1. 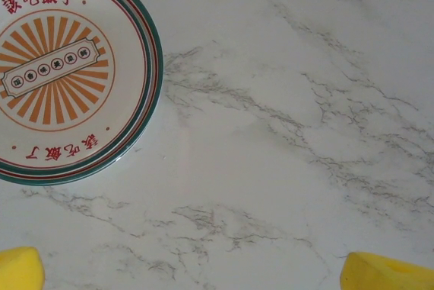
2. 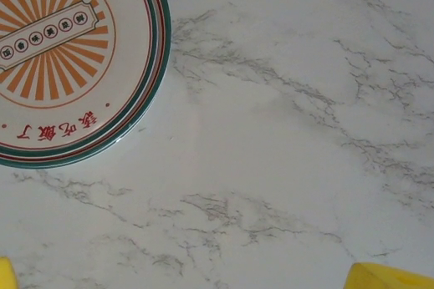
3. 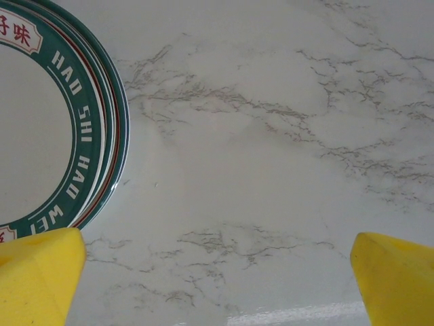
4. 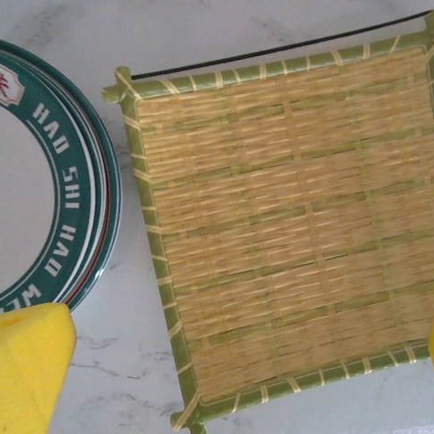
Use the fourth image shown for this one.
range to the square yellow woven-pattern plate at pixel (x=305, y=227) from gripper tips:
14.6 cm
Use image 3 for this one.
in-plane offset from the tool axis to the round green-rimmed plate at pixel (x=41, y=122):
left: 13.3 cm, up: 0.2 cm
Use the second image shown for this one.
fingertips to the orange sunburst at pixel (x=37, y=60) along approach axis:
19.4 cm
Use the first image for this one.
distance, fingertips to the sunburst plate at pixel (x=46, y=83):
23.5 cm
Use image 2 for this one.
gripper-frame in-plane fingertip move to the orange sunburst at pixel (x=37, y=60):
left: 11.4 cm, up: 2.6 cm
